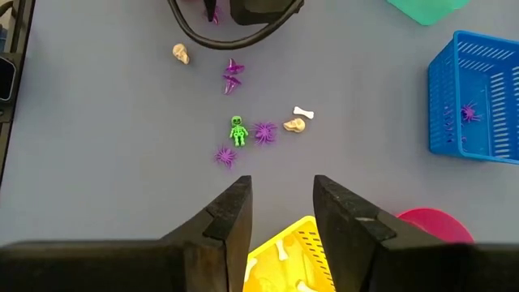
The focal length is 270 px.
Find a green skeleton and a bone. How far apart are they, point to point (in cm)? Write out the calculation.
Green skeleton: at (238, 132), depth: about 29.9 cm
Bone: at (298, 110), depth: about 32.1 cm
Gap in the image plane: about 7.5 cm
Depth gap = 32.1 - 29.9 = 2.2 cm
Total distance = sqrt(gap in the image plane^2 + depth gap^2) = sqrt(7.5^2 + 2.2^2) = 7.8 cm
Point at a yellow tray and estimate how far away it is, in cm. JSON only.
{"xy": [287, 268], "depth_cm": 28.7}
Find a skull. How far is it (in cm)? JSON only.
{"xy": [179, 49], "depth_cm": 30.8}
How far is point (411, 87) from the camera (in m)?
0.352
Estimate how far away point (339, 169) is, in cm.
31.6
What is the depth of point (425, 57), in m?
0.364
